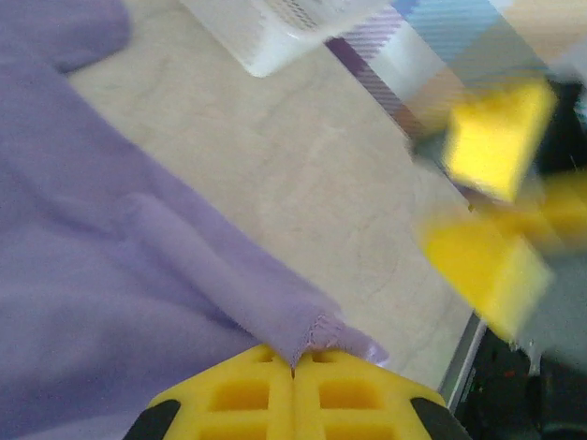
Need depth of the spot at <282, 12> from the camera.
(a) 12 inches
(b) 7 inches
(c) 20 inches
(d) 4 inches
c
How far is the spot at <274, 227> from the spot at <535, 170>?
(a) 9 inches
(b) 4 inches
a
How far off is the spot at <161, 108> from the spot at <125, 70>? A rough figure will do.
2 inches
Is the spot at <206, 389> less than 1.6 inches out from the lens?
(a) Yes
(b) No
b
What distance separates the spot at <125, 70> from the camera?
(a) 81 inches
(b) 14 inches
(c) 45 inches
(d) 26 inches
b
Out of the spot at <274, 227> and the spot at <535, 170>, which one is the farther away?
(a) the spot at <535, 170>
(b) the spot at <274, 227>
b
